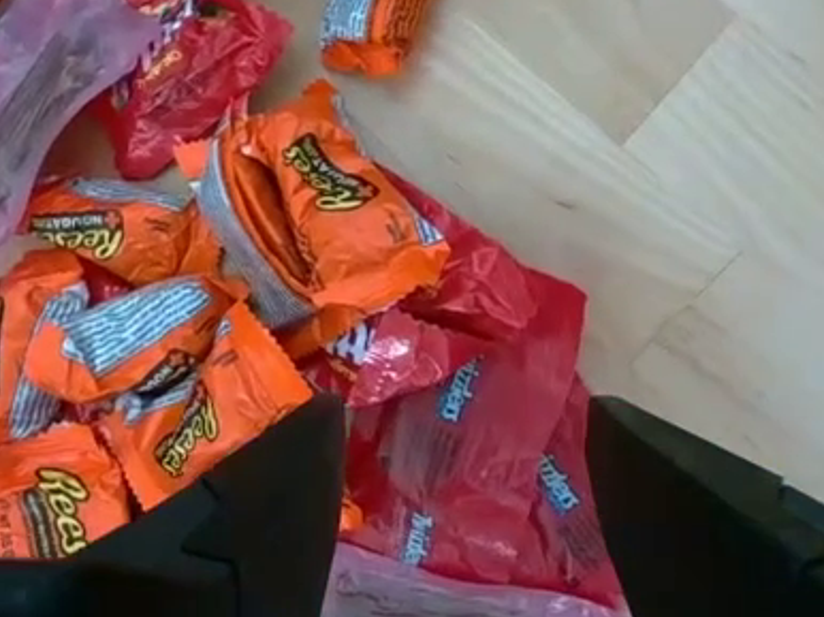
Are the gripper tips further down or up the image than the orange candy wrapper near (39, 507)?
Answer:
up
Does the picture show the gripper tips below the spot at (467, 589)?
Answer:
no
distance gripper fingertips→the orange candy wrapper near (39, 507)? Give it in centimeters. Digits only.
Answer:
18.3
